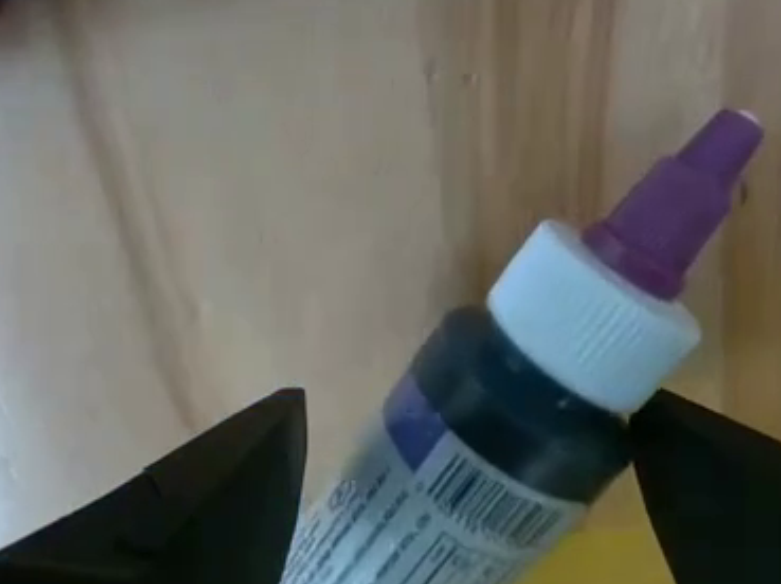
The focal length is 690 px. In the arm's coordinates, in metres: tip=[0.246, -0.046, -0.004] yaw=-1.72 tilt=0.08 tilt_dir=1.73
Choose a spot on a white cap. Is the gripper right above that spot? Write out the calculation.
White cap: pixel (606, 337)
Spot straight below the gripper: (476, 411)
Error right in the image ≈ 0.015 m
Error up in the image ≈ 0.022 m
Image right, in the arm's axes = (cos(yaw), sin(yaw)) = (cos(-1.72), sin(-1.72)) = (-0.149, -0.989)
Image up, in the arm's axes = (-sin(yaw), cos(yaw)) = (0.989, -0.149)
Move = error right × image right + error up × image up = 0.015 × (-0.149, -0.989) + 0.022 × (0.989, -0.149) = (0.020, -0.018) m
Goal = tip + move = (0.246, -0.046) + (0.020, -0.018) = (0.266, -0.064) m
Distance to move = √(0.020² + (-0.018)²) = 0.027 m
Lined up (within 0.02 m)? 0.027 ≥ 0.02, so no
